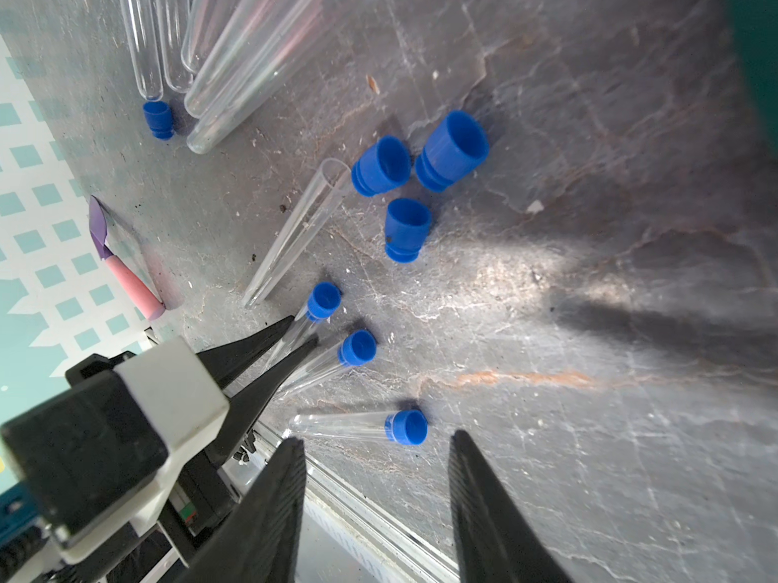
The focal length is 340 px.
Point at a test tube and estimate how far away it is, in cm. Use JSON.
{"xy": [328, 187], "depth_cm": 15.3}
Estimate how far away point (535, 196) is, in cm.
9.8
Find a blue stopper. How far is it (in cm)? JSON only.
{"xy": [456, 148], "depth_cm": 9.0}
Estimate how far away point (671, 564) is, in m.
0.117
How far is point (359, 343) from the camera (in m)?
0.171
